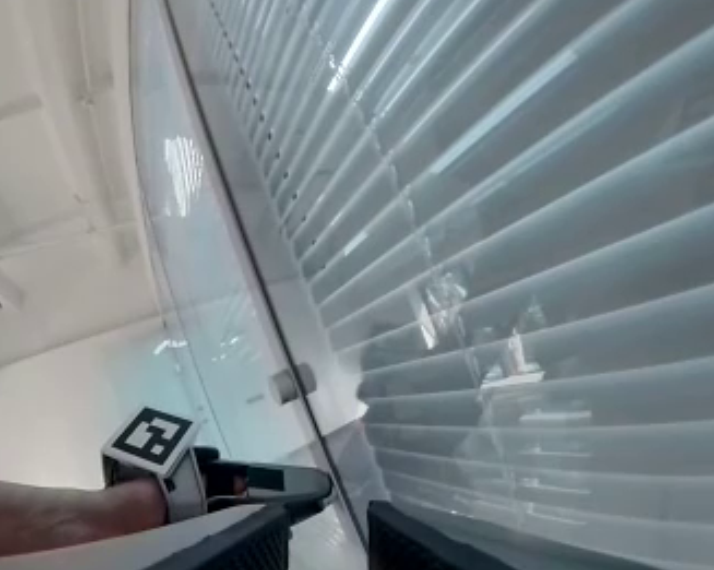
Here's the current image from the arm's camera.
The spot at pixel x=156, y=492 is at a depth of 187 mm.
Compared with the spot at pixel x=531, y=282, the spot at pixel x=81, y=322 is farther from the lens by 3357 mm.
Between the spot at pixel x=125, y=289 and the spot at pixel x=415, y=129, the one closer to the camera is the spot at pixel x=415, y=129.
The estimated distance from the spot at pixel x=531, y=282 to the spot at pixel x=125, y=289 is 5043 mm.
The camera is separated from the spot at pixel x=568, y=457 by 125 mm.
